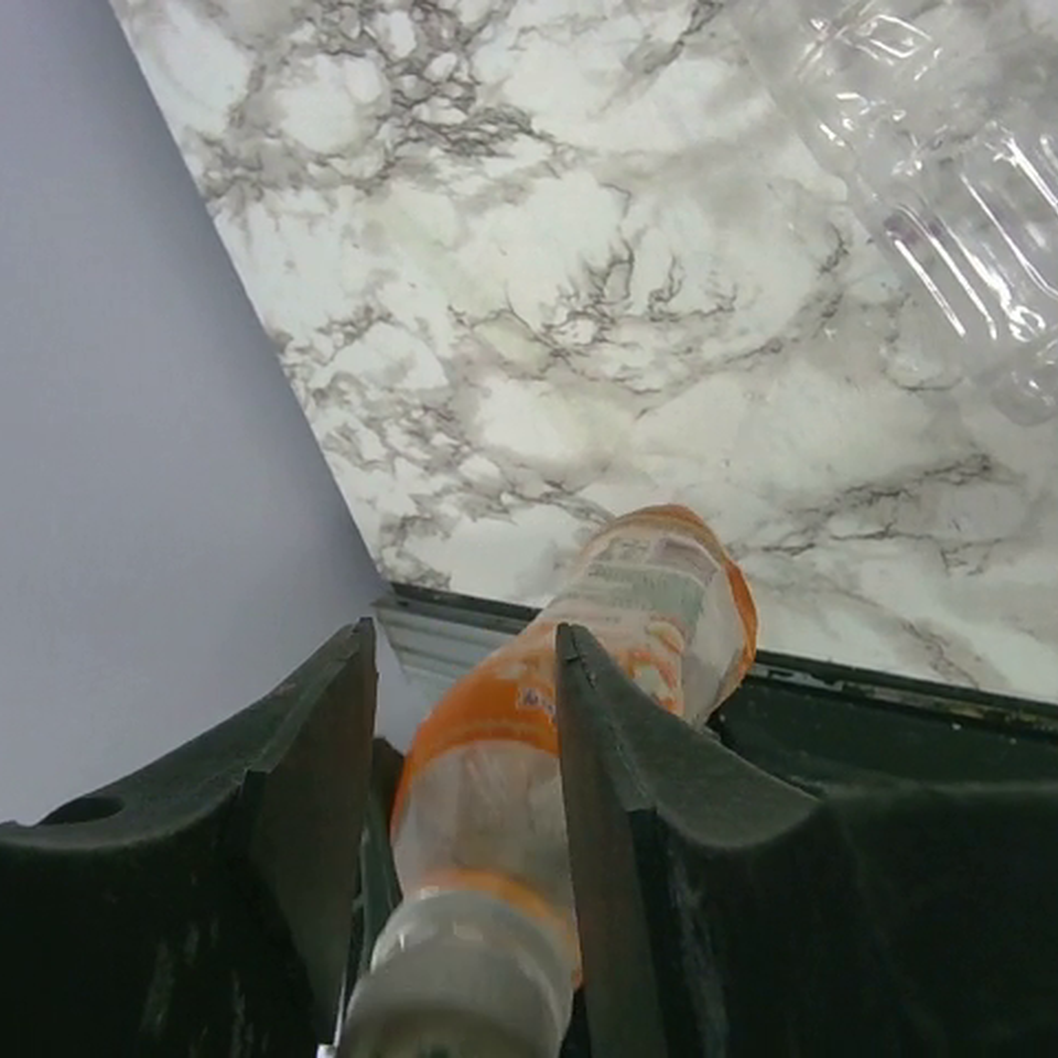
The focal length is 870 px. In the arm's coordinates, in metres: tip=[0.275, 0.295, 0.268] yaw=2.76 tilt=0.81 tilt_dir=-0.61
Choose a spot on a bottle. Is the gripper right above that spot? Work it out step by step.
Bottle: at (1012, 214)
Spot straight below the gripper: (1030, 237)
Error right in the picture: about -0.008 m
Error up in the picture: about 0.006 m
Picture right, in the arm's axes = (cos(yaw), sin(yaw)) = (cos(2.76), sin(2.76)) = (-0.928, 0.372)
Picture up, in the arm's axes = (-sin(yaw), cos(yaw)) = (-0.372, -0.928)
Move = error right * picture right + error up * picture up = -0.008 * (-0.928, 0.372) + 0.006 * (-0.372, -0.928) = (0.005, -0.009) m
Target = tip + move = (0.275, 0.295) + (0.005, -0.009) = (0.280, 0.286) m
Distance to move = sqrt(0.005^2 + (-0.009)^2) = 0.010 m
Lined up (within 0.02 m)? 0.010 < 0.02, so yes
